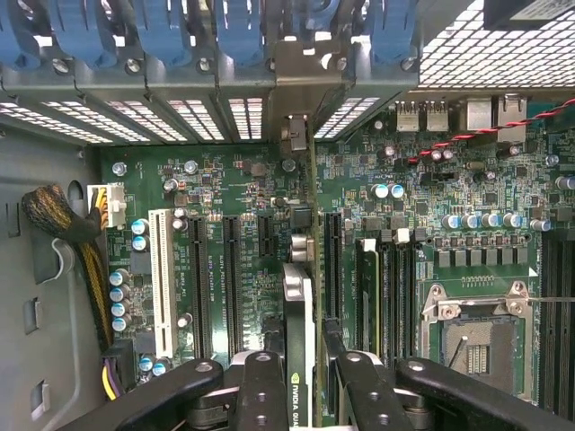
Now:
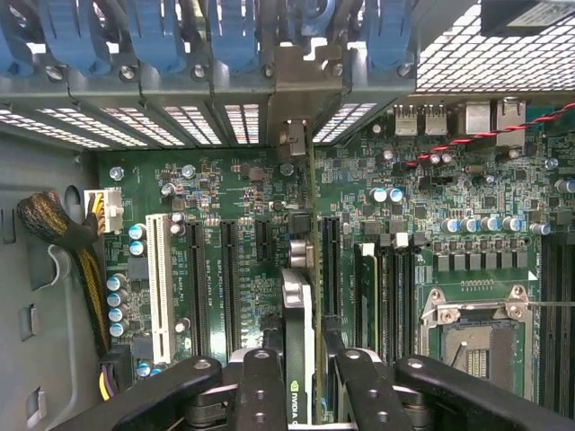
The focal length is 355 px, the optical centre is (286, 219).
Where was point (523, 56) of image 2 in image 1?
[524, 51]
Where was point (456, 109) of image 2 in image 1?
[458, 105]
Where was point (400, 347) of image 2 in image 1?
[401, 342]
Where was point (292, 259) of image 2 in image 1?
[293, 253]
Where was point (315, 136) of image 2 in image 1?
[318, 132]
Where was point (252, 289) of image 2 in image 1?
[253, 285]
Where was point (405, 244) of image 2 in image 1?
[406, 240]
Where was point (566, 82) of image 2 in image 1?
[567, 78]
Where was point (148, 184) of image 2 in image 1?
[151, 180]
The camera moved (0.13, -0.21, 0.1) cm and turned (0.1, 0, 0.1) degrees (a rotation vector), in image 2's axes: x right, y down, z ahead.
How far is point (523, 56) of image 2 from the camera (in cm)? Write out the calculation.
Same point in image 1: (524, 51)
Lens distortion: small
Without the rotation = (524, 51) rotated by (-0.1, 0, -0.1) degrees = (524, 51)
Disparity in y = 51 - 56 = -5 px, too small to triangulate
Estimated depth ≈ 13.7 cm
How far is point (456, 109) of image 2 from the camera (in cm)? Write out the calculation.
Same point in image 1: (458, 105)
Lens distortion: small
Without the rotation = (458, 105) rotated by (-0.1, 0, -0.1) degrees = (458, 105)
Disparity in y = 105 - 109 = -4 px, too small to triangulate
Estimated depth ≈ 20.0 cm
